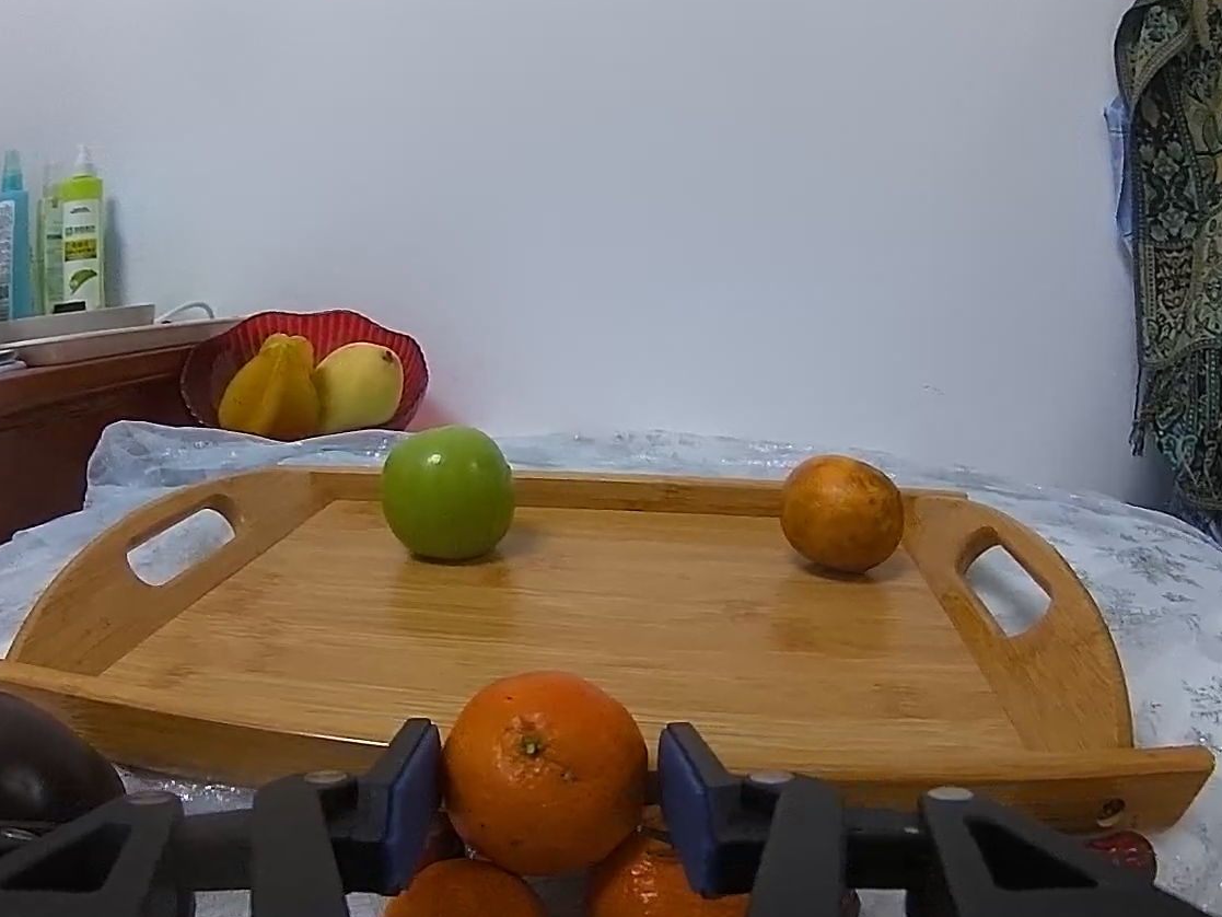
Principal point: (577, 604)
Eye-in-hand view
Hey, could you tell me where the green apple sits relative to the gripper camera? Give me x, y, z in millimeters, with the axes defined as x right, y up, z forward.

(-44, 26, 337)

